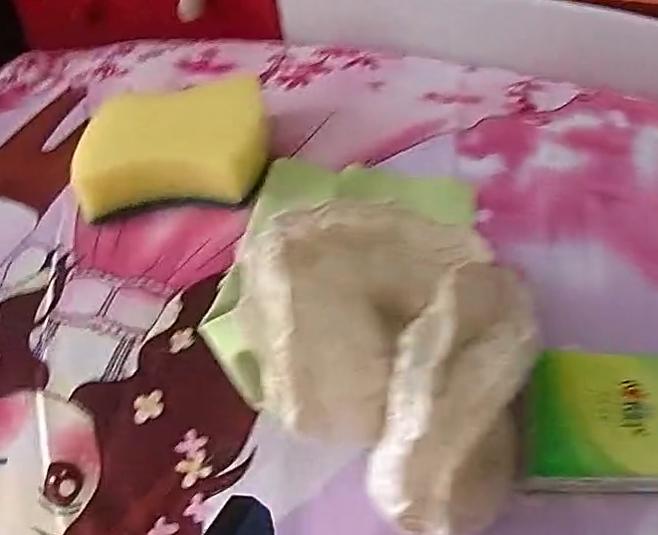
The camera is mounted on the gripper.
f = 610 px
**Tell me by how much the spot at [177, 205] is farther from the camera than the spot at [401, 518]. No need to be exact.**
0.15 meters

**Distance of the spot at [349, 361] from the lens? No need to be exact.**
0.16 meters

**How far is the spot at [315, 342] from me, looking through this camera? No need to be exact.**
0.16 meters

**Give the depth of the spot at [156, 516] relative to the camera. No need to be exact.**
0.20 meters

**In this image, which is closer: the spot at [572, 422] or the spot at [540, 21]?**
the spot at [572, 422]

